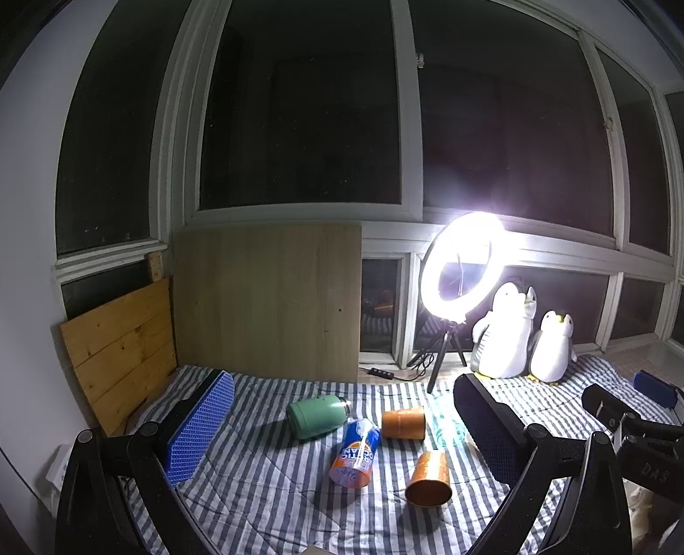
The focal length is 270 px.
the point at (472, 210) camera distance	0.700 metres
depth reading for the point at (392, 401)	0.586 metres
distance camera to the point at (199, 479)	0.316 metres
